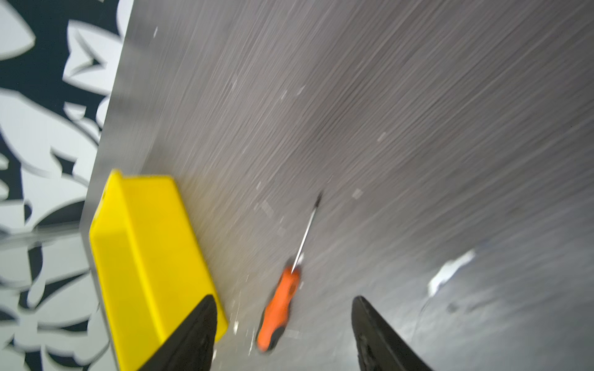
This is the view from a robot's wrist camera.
### To move away from the screwdriver at pixel (280, 309), should the gripper go up or down in the image?
up

### To end up at the screwdriver at pixel (280, 309), should the bin at pixel (144, 241) be nudged left or right?
right

### Taking the white scrap at pixel (450, 270) as the reference, is the screwdriver at pixel (280, 309) closer or farther from the camera's point of view?
farther

### Can you tell me if the bin at pixel (144, 241) is right or left of the white scrap at pixel (450, 270) in this shot?
left

